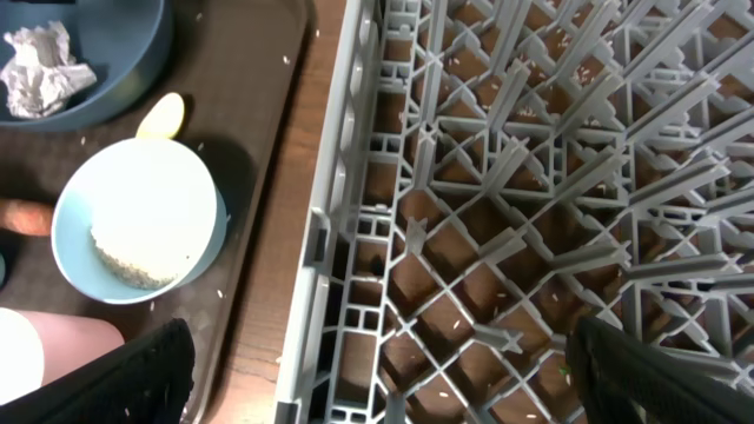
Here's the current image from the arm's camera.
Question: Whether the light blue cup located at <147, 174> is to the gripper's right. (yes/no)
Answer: no

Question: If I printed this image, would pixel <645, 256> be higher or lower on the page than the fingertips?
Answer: higher

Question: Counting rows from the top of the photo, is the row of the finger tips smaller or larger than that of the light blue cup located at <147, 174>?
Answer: larger

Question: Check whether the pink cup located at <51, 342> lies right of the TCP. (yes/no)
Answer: no

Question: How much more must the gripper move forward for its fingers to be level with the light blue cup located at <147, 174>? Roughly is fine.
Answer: ~21 centimetres

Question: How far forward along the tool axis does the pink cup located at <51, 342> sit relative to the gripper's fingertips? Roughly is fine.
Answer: ~10 centimetres

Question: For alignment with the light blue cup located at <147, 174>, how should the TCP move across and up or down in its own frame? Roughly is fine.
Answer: left: 18 centimetres, down: 3 centimetres

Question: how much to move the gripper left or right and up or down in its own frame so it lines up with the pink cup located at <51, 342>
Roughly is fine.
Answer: left: 19 centimetres, down: 9 centimetres

